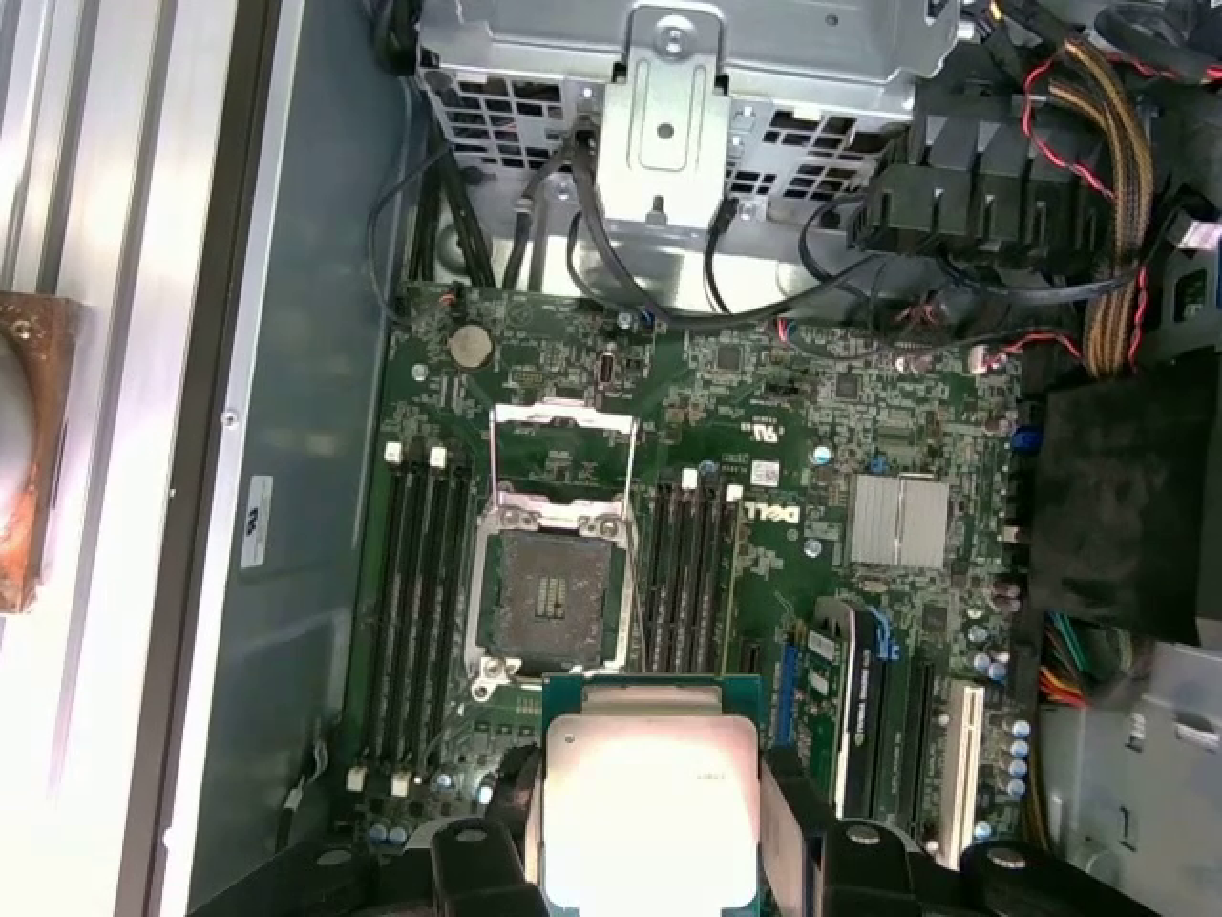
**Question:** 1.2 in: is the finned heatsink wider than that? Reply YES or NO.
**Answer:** YES

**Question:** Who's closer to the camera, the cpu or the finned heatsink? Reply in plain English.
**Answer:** Going with the cpu.

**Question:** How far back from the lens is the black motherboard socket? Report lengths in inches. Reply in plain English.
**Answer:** Maybe 14.0 in.

